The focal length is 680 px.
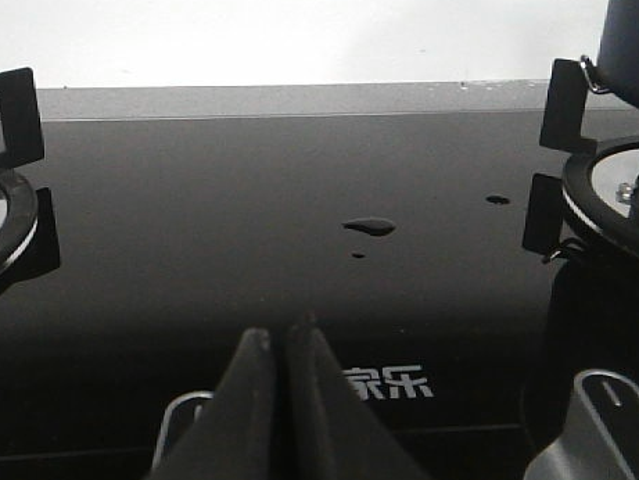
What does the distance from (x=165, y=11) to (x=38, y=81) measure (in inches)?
4.44

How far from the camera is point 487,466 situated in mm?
210

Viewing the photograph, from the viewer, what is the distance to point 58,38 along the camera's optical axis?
1.622 ft

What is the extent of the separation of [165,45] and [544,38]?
0.297 metres

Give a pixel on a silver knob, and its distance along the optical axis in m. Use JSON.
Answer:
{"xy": [613, 462], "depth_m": 0.159}

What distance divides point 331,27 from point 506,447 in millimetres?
380

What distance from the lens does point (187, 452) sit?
7.7cm

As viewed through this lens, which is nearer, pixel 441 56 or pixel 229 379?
pixel 229 379

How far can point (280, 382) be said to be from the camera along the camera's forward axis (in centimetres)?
9.8

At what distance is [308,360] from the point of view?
10.1cm

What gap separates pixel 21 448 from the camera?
0.207 m

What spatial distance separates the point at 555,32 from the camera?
1.777ft

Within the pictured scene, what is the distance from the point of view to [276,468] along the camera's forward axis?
103 mm

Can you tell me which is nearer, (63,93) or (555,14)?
(63,93)

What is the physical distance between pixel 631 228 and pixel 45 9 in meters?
0.411

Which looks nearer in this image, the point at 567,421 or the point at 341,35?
the point at 567,421

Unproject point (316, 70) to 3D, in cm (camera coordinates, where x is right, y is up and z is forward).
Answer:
(-0.2, 13.5, 53.4)

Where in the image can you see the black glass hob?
(255, 268)

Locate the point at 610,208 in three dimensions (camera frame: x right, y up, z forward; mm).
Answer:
(136, 15, 331)
